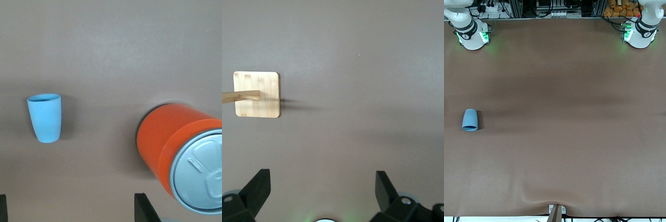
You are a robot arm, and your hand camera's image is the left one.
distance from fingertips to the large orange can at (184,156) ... 27.1 cm
